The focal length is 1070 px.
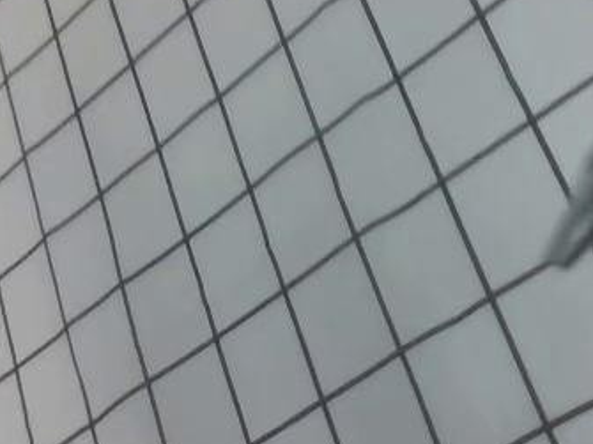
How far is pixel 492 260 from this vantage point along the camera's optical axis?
0.42m

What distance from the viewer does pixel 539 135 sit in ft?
1.35

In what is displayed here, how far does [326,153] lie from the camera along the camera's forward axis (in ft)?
1.58

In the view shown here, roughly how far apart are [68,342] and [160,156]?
0.11m

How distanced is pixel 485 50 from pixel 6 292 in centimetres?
32.0

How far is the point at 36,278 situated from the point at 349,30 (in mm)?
234

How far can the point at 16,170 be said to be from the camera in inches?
24.85

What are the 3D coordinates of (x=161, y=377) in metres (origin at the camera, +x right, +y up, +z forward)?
(-0.065, -0.076, 0.527)

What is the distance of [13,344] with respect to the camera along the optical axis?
0.60 metres

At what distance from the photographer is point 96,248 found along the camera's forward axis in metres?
0.57

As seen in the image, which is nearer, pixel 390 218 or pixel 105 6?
pixel 390 218

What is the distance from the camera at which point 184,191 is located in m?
0.54

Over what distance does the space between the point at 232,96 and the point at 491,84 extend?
146 mm

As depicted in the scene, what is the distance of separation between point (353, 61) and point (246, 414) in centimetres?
16.7

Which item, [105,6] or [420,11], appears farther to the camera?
[105,6]

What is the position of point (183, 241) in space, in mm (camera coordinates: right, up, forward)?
(-56, -10, 533)

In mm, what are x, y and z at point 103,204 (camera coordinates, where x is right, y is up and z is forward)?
(-102, 9, 577)

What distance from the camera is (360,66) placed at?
18.84 inches

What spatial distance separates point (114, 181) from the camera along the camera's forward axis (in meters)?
0.57

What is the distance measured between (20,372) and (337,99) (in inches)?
9.62

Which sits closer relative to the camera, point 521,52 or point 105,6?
point 521,52
